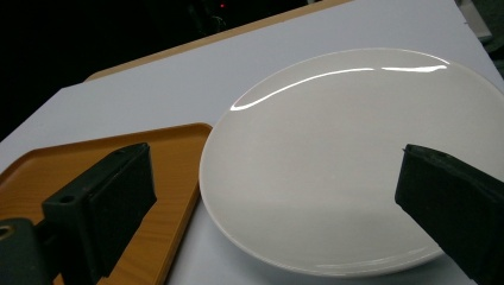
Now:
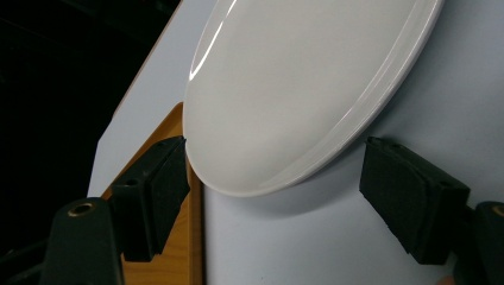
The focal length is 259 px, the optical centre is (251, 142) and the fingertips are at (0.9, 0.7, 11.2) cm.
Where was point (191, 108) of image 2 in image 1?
[221, 133]
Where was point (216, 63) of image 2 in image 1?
[264, 112]
